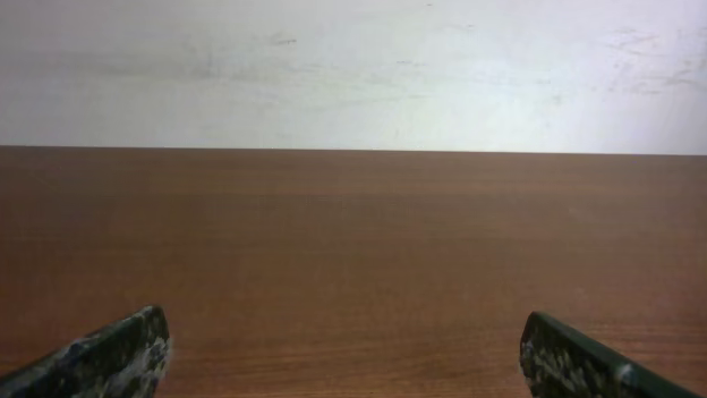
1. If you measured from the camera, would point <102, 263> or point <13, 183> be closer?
point <102, 263>
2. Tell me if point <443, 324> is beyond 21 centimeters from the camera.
yes
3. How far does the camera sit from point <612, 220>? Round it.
47 centimeters
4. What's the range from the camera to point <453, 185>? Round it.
54 centimeters
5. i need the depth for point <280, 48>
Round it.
54 centimeters
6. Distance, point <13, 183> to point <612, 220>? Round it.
79 centimeters
